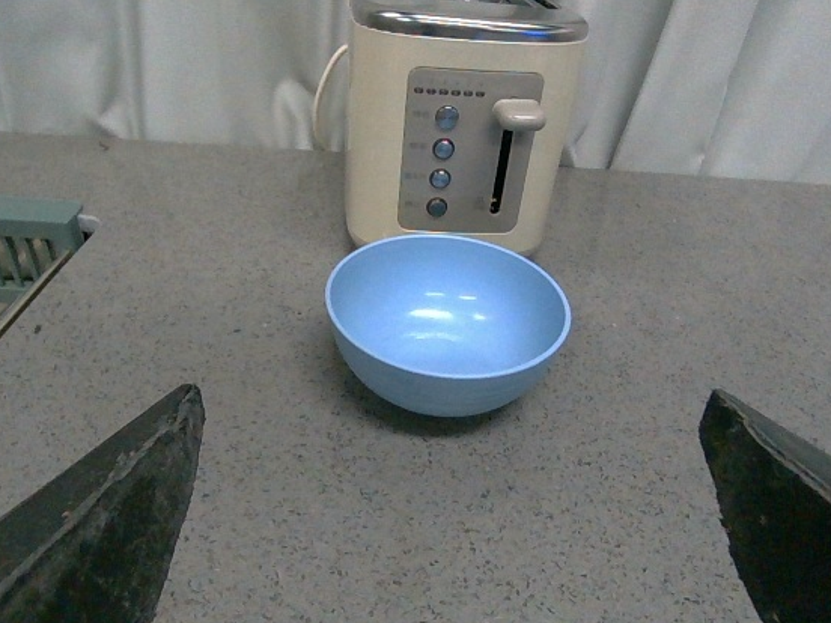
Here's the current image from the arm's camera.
Along the camera's axes (x right, y down, z forward), how many cm is the toaster from the gripper's fingertips in x, in y, and in z? Make each value positive if it lies on that axis's positive side of the fingertips.
=> (3.5, -14.1, 28.8)
